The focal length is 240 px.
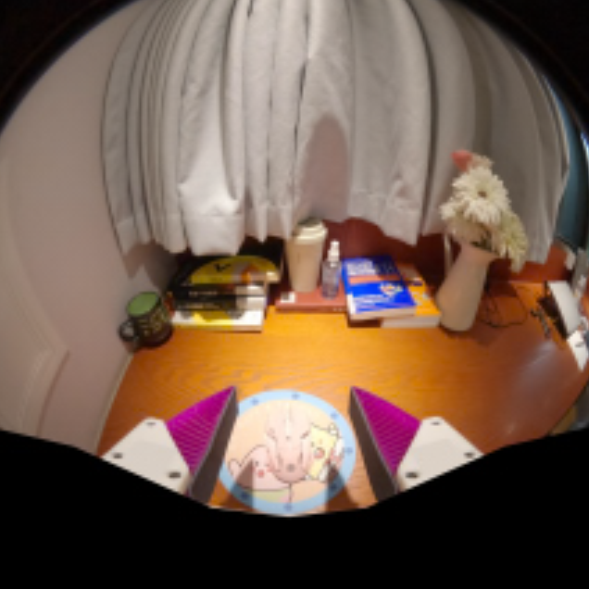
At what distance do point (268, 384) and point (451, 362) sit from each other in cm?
37.8

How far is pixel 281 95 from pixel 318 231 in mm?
276

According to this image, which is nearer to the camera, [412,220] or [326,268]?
[412,220]

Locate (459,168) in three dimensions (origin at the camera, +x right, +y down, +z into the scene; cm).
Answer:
(30.5, -23.2, 31.9)

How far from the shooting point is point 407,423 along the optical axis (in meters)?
0.099

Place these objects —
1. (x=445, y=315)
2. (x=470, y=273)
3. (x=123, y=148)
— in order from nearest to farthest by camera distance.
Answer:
(x=123, y=148) → (x=470, y=273) → (x=445, y=315)

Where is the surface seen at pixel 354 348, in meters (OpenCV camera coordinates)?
(0.119, 0.107, 0.466)

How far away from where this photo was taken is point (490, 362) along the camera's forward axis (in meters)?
0.400

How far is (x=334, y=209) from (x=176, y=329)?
1.463ft

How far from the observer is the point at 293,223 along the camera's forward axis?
43.2cm

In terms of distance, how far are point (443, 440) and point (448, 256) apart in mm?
551

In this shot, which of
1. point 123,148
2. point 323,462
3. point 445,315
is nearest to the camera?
point 323,462

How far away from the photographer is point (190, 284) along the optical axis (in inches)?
20.72

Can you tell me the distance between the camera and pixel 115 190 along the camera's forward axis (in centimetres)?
34.0

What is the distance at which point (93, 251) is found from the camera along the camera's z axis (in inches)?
12.87

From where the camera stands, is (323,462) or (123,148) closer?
(323,462)

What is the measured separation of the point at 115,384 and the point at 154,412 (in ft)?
0.408

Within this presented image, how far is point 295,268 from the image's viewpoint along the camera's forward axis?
0.529 m

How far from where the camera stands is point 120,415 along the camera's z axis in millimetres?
329

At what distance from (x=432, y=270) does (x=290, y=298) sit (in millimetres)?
446

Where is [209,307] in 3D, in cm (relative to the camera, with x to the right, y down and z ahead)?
(-18.8, 2.7, 51.7)

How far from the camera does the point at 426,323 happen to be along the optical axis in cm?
49.4

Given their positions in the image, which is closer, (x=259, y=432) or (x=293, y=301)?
(x=259, y=432)
